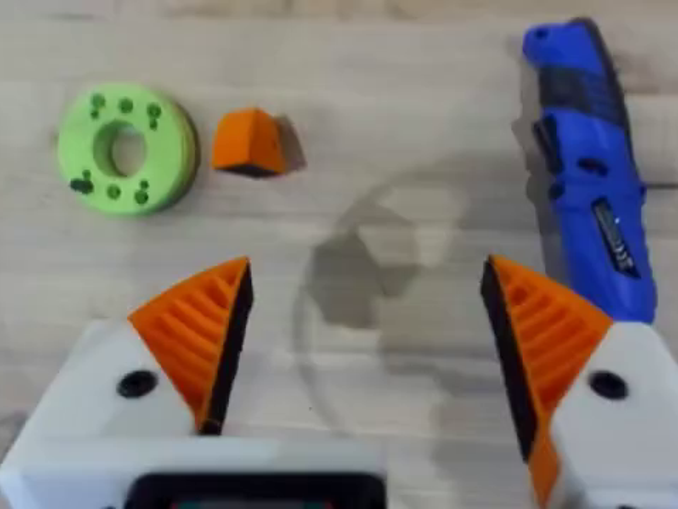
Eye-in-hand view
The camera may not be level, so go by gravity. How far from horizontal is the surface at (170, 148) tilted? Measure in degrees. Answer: About 2 deg
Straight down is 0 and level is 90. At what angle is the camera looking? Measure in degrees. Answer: About 8 deg
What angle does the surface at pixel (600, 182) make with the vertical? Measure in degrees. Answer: About 81 deg
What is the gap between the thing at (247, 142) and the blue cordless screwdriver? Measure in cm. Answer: About 15.4 centimetres
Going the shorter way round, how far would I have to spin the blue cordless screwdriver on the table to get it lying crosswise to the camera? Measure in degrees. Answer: About 77 deg
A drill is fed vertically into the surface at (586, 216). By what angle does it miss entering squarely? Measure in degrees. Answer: About 27 deg
